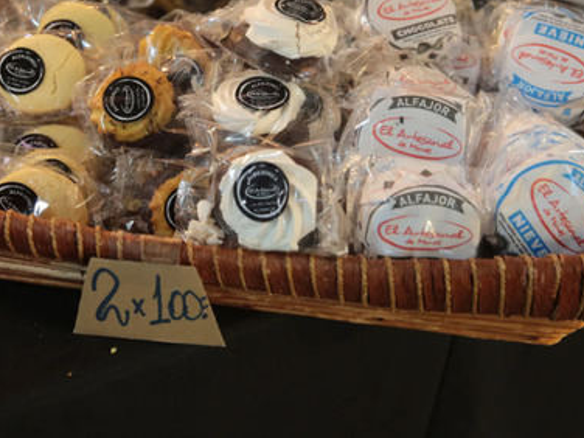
> how long the cardboard price tag @ x=146, y=303 in real life
a. 8 cm b. 5 cm
a. 8 cm
> Could you estimate how far the label reading alfajor @ x=555, y=210 is from the camera?
a. 122 cm b. 74 cm
b. 74 cm
> I'd like the real length of the white packaging label @ x=415, y=129, please.
a. 32 cm b. 7 cm c. 11 cm d. 19 cm
b. 7 cm
> In this picture, how far from the camera is the wicker basket @ x=219, y=267?
a. 71 cm b. 110 cm c. 171 cm
a. 71 cm
> The cardboard price tag @ x=146, y=303 to the plastic-wrapped alfajor @ x=547, y=187, how far?
a. 25 cm b. 41 cm
a. 25 cm
